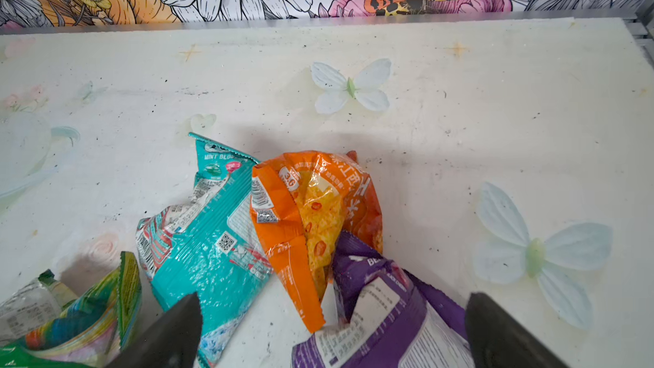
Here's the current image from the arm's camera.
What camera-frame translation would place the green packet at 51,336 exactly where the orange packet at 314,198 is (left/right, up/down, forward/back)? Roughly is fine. Right 163 mm, up 74 mm and forward 42 mm
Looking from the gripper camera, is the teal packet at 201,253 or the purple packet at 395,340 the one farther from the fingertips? The teal packet
